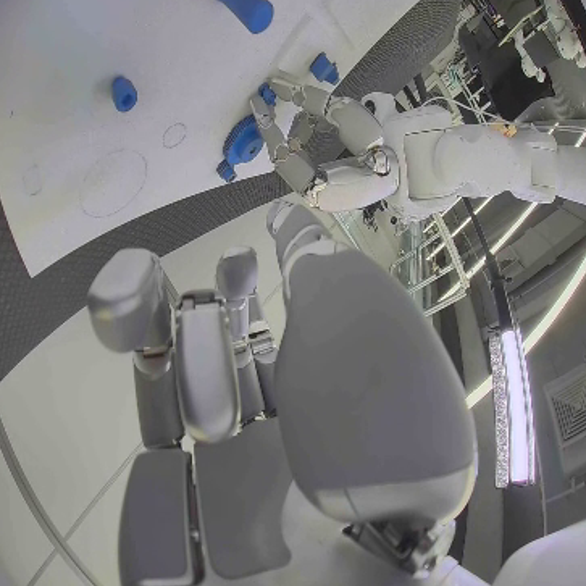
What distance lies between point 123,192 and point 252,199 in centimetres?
32.2

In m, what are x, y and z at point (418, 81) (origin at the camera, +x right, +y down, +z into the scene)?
(0.441, -0.605, 0.548)

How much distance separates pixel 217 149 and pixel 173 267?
3.072 feet

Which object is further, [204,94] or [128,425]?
[128,425]

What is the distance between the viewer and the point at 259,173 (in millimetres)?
369

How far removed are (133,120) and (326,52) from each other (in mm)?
213

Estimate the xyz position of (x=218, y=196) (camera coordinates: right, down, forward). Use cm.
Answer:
(-12.2, -12.5, 33.1)

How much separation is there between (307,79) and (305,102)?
3.24 inches

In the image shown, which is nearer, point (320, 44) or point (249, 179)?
point (320, 44)

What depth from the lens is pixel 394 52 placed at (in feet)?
0.912

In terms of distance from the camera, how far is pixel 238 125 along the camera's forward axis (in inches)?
8.43

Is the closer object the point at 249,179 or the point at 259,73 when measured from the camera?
the point at 259,73

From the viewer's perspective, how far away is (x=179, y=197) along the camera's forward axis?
0.811 feet

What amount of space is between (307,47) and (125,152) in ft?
0.628

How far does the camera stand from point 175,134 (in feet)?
0.533

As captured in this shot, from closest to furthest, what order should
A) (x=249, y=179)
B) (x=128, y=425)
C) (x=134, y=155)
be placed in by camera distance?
(x=134, y=155) → (x=249, y=179) → (x=128, y=425)

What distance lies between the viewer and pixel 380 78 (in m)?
0.347

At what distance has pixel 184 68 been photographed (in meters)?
0.114

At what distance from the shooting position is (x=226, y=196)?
1.160 ft

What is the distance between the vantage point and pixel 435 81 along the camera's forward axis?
168.6cm

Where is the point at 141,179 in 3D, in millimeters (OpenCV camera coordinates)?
(-148, -86, 172)

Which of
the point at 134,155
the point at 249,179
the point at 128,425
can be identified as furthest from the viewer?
the point at 128,425

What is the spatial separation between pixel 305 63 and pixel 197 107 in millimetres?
128
